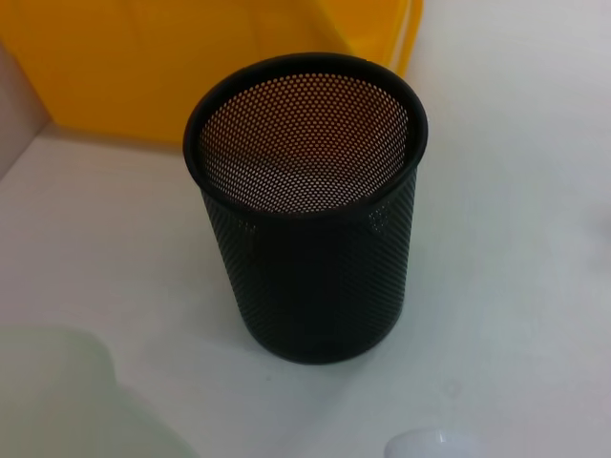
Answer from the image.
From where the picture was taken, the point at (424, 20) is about 41 centimeters away.
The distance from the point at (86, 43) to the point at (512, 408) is 26 centimeters.
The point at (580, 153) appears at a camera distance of 32 centimeters.
